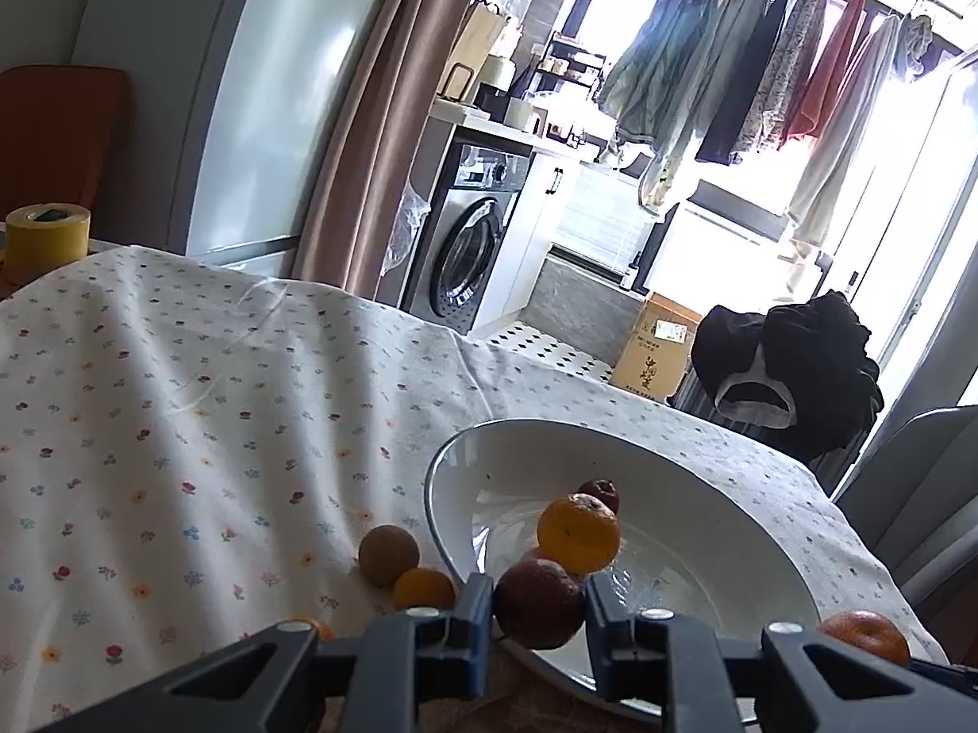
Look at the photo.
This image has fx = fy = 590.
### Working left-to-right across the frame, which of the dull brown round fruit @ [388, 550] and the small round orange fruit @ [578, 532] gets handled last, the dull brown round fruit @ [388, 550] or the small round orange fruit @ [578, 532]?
The small round orange fruit

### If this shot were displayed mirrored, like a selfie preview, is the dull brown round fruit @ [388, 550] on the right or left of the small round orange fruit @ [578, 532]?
Right

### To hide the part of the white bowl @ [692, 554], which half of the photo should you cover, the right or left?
Right

